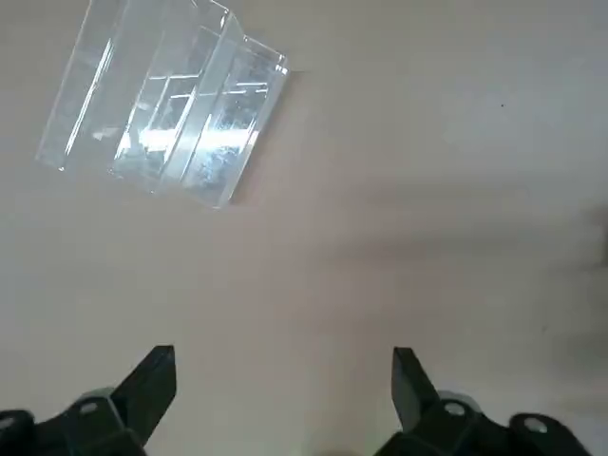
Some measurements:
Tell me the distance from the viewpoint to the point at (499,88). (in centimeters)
57.5
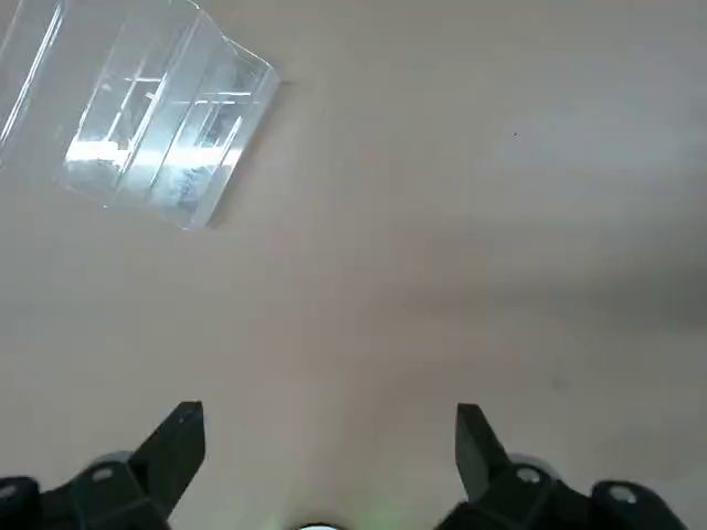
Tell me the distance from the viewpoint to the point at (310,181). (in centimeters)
61.6
